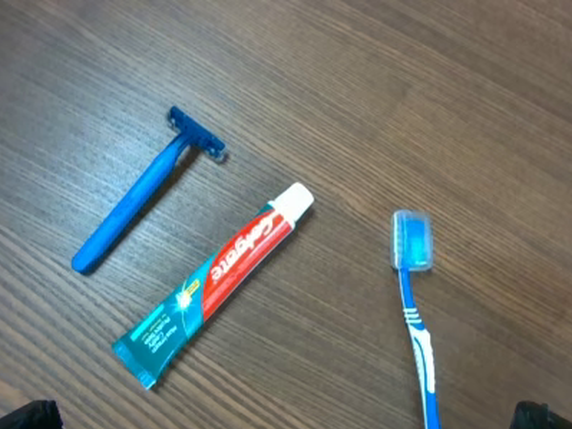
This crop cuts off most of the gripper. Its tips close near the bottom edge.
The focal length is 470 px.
What is the projected distance from the fingertips to the toothpaste @ (211, 287) along the approach direction?
About 157 mm, forward only.
In which direction and by how much should the end effector translate sideways to align with the toothpaste @ (211, 287)?
Close to 42 mm to the left.
